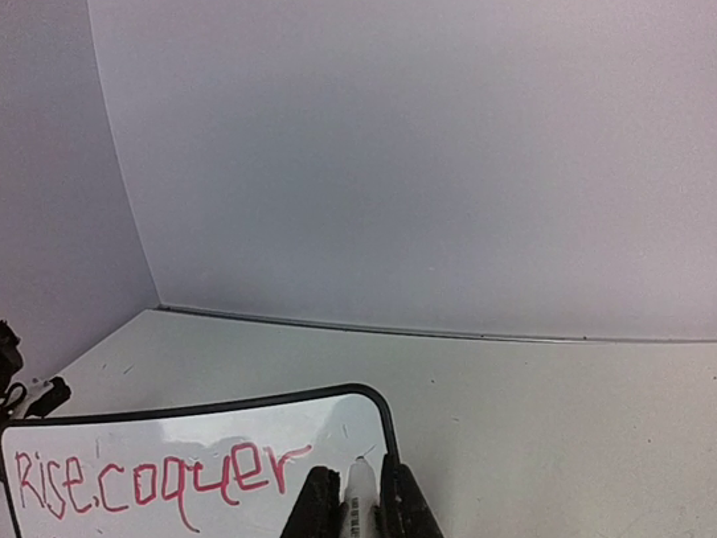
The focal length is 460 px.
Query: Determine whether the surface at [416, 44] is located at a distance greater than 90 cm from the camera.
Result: No
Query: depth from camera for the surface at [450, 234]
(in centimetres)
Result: 61.2
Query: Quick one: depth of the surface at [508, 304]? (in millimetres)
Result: 620
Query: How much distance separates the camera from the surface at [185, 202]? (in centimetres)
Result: 79.1
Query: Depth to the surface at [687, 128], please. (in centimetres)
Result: 42.6
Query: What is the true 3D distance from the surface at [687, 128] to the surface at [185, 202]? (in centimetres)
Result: 79.6
